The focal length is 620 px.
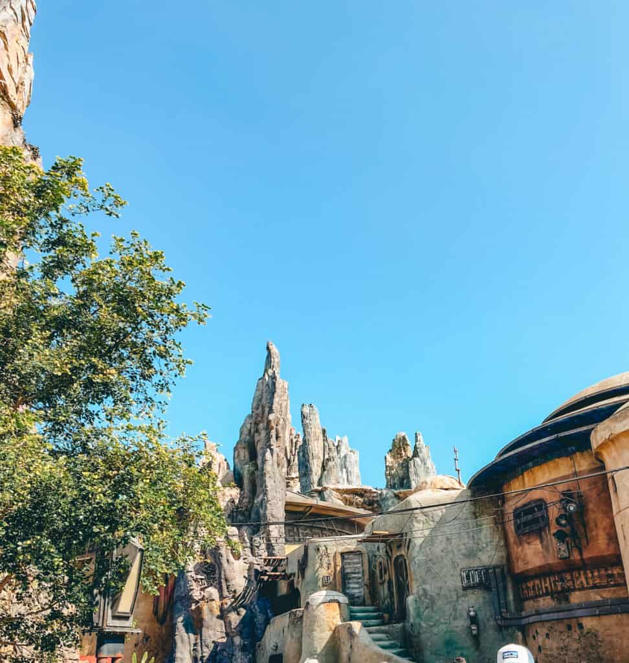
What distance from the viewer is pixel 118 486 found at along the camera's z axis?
14.6 meters

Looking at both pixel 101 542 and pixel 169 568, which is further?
pixel 169 568

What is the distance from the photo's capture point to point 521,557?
21328mm

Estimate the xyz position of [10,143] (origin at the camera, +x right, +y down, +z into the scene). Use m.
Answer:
(-13.18, -8.14, 26.77)

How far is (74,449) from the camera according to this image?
15.6 m

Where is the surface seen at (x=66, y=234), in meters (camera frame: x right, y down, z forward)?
(-6.61, -2.59, 16.47)

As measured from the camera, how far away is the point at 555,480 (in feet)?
65.7

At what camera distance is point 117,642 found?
7430mm

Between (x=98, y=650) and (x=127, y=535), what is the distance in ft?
11.2

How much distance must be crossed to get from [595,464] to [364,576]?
50.9 ft

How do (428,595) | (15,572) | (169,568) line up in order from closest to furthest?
(15,572), (169,568), (428,595)

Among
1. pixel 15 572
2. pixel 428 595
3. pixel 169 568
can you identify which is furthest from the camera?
pixel 428 595

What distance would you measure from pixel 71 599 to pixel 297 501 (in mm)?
34867

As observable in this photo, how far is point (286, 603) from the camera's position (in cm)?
3756

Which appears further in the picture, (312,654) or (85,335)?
(312,654)

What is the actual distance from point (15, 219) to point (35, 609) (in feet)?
41.9

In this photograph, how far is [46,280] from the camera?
1577 centimetres

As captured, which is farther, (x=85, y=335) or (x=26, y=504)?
(x=85, y=335)

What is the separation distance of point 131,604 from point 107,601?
37 centimetres

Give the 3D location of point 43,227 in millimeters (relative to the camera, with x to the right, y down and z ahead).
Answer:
(-7136, -2737, 16297)

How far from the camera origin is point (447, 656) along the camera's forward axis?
22.9 m

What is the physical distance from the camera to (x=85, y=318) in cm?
1616

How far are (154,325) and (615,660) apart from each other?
16.1 metres
